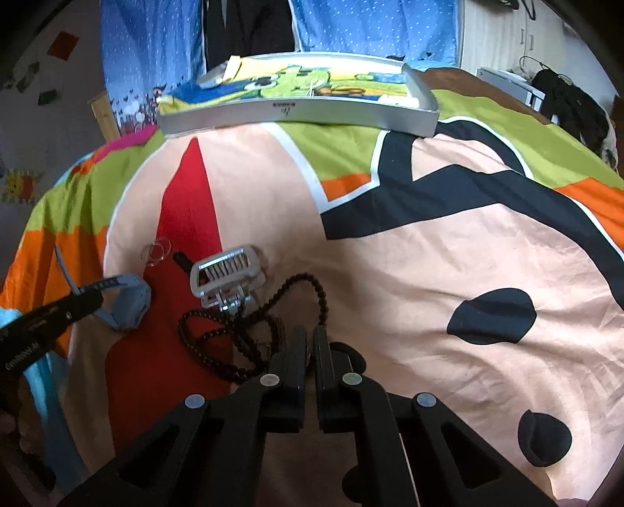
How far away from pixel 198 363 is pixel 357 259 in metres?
0.153

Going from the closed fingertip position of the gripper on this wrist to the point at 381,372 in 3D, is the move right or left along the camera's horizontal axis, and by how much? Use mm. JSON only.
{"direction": "right", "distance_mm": 46}

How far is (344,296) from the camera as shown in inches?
7.31

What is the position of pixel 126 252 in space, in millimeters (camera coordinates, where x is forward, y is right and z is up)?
(223, -214, 23)

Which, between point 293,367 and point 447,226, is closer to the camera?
point 293,367

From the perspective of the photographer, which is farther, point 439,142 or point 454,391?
point 439,142

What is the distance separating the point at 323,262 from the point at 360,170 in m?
0.098

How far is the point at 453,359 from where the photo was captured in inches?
5.68

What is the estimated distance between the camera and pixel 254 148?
0.778ft

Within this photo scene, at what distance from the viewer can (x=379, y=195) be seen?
0.206m

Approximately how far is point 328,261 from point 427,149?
0.529 feet

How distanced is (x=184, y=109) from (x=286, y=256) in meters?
0.280

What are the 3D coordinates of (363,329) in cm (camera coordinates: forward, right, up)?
(16.7, 4.0, -4.2)

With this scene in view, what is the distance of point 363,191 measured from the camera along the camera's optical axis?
21.0 centimetres

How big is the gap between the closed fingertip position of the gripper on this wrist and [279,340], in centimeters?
5.4

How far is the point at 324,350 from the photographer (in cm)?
9.8

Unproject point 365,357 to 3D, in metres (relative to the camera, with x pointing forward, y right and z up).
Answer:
(0.146, 0.037, -0.056)

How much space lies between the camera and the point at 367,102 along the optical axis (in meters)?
0.185

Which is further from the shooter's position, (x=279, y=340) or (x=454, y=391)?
(x=279, y=340)

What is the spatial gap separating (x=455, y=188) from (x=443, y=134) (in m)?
0.116

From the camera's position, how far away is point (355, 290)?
0.619 ft

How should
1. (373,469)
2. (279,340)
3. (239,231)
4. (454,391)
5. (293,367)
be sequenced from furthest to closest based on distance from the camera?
(239,231) → (279,340) → (454,391) → (293,367) → (373,469)

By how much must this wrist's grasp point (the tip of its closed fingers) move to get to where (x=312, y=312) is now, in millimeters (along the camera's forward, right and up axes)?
(52, 3, 5)

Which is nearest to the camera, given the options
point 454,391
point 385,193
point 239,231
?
point 454,391

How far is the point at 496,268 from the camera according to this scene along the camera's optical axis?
17.3cm

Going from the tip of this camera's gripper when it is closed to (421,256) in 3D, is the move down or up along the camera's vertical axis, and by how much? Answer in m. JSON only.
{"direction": "up", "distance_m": 0.050}

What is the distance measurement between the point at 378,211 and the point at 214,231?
0.162 m
